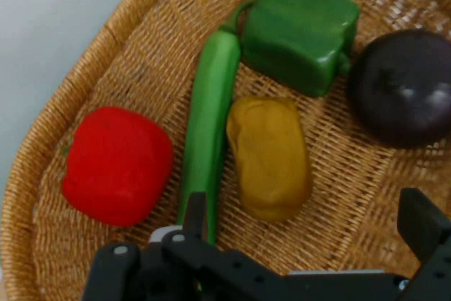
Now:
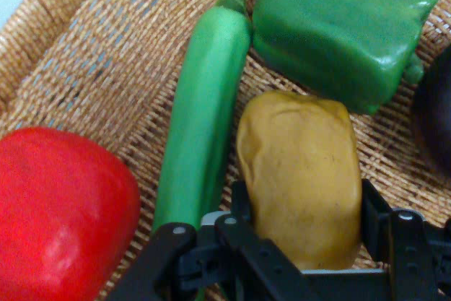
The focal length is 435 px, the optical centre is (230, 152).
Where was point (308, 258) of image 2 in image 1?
[277, 176]
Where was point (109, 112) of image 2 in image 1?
[148, 102]
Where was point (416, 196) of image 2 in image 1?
[355, 149]
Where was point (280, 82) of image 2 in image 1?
[263, 79]
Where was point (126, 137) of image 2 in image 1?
[160, 118]
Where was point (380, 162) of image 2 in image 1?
[331, 129]
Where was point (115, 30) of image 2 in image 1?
[151, 48]
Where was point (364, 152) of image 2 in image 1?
[320, 122]
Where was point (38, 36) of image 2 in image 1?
[108, 52]
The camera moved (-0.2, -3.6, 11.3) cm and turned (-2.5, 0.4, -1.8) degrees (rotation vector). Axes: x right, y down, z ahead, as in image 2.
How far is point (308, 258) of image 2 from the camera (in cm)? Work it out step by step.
Same point in image 1: (277, 176)
Lens distortion: small
With the camera's turn undone = (277, 176) rotated by (2.5, -0.4, 1.8) degrees = (273, 158)
Parallax in y = 158 - 258 = -100 px
Pixels from centre = 158 - 152 = 6 px
Depth = (focal length * move down - pixels from centre * move ahead) / parallax = (435 * (-3.6) - 6 * 11.3) / (-100) = (-1566 - 67.8) / (-100) = -1633.8 / (-100) = 16.3 cm
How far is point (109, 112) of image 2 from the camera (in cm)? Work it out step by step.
Same point in image 1: (148, 102)
Lens distortion: small
With the camera's turn undone = (148, 102) rotated by (2.5, -0.4, 1.8) degrees = (146, 80)
Parallax in x = 146 - 109 = 37 px
Pixels from centre = 146 - 230 = -84 px
Depth = (focal length * move right - pixels from centre * move ahead) / parallax = (435 * (-0.2) - (-84) * 11.3) / 37 = (-87 - (-949.2)) / 37 = 862.2 / 37 = 23.3 cm
